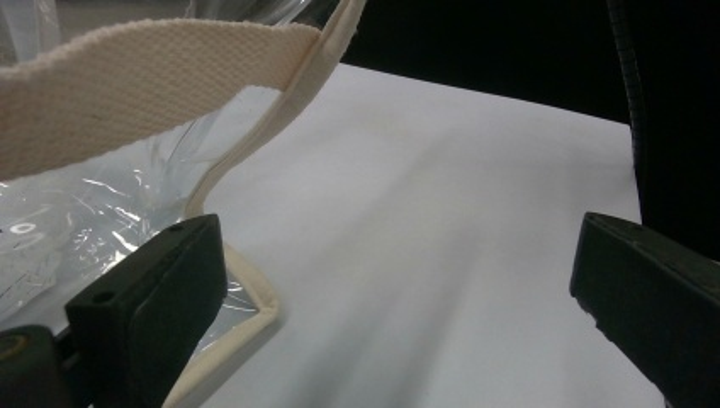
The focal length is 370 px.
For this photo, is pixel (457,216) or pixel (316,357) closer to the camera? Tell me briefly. Depth-wise, of pixel (457,216) and pixel (316,357), the nearer is pixel (316,357).
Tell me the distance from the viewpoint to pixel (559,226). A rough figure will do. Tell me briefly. In this image, the depth of pixel (559,226) is roughly 28 cm.
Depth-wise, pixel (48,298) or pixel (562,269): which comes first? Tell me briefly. Between pixel (48,298) and pixel (562,269), the one more in the foreground is pixel (48,298).
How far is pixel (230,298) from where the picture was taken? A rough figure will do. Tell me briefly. Pixel (230,298) has a depth from the camera of 18 cm.
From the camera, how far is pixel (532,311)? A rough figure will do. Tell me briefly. The depth of pixel (532,311) is 20 cm.
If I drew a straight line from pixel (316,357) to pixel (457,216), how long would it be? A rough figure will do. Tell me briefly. In the real scene, pixel (316,357) and pixel (457,216) are separated by 16 cm, point to point.
